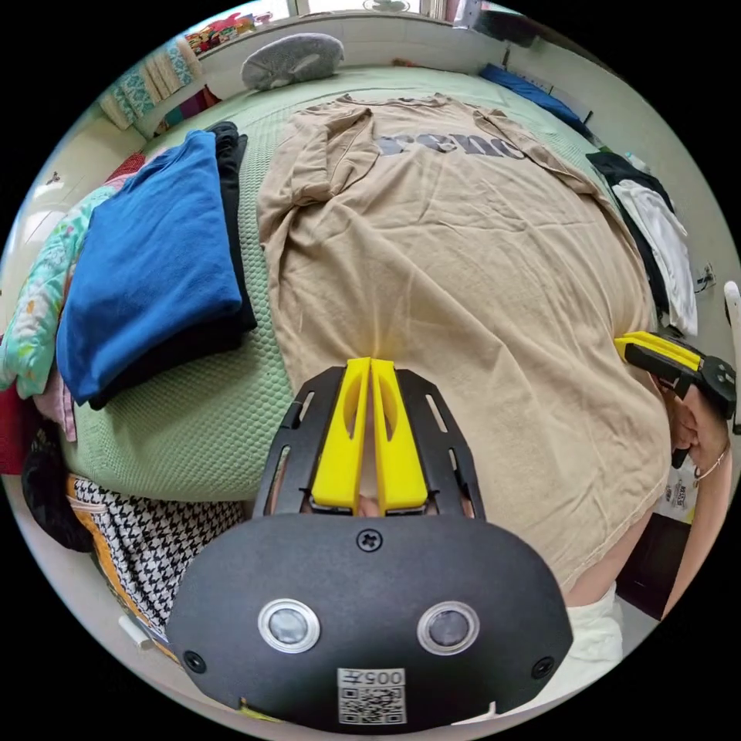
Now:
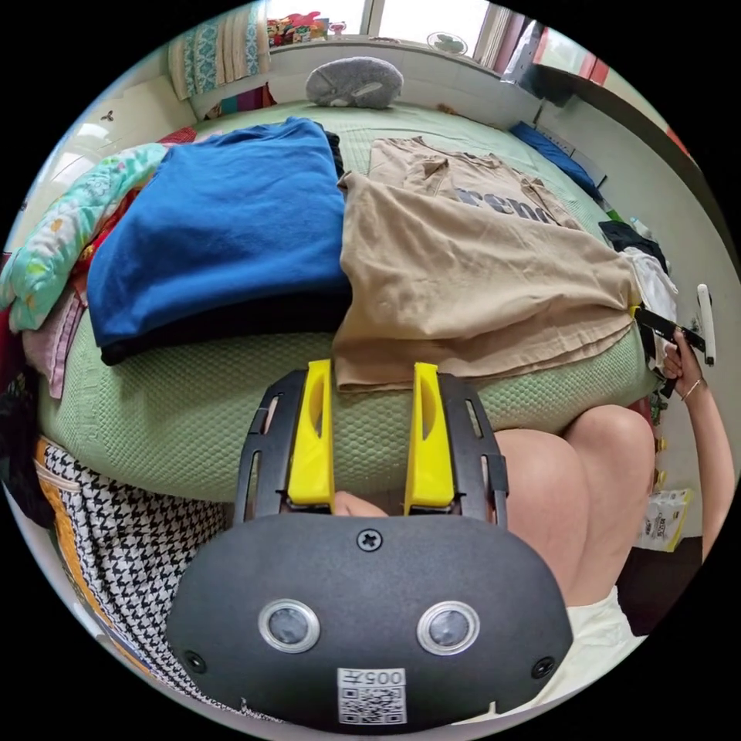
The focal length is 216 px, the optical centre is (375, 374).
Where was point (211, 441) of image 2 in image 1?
[172, 457]
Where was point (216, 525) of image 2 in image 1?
[233, 517]
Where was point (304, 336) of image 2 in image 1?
[212, 357]
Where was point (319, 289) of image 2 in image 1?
[194, 321]
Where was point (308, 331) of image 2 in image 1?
[213, 353]
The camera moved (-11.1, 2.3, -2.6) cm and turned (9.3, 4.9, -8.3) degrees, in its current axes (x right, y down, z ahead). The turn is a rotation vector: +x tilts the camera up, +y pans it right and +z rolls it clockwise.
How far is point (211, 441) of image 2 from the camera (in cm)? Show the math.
Same point in image 1: (172, 457)
Lens distortion: too large to triangulate
Depth by eye ≈ 16.3 cm
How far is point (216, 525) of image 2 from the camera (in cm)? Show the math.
Same point in image 1: (233, 517)
Lens distortion: too large to triangulate
Depth by eye ≈ 43.3 cm
